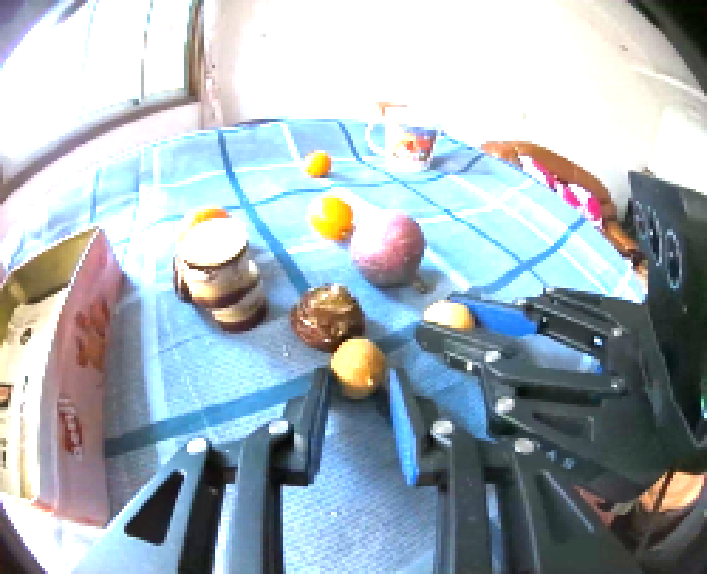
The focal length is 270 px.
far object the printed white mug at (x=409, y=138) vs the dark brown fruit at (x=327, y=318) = the printed white mug
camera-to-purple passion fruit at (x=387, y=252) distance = 15.2 centimetres
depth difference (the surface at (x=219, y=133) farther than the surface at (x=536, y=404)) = 23.6 centimetres
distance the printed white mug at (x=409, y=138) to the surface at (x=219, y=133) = 28.9 centimetres
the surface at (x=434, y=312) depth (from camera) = 14.4 centimetres
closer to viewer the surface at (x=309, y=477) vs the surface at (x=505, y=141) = the surface at (x=309, y=477)
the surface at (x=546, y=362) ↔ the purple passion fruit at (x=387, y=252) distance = 13.2 centimetres
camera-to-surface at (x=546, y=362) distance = 14.9 centimetres
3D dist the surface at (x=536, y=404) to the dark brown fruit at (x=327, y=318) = 10.0 centimetres
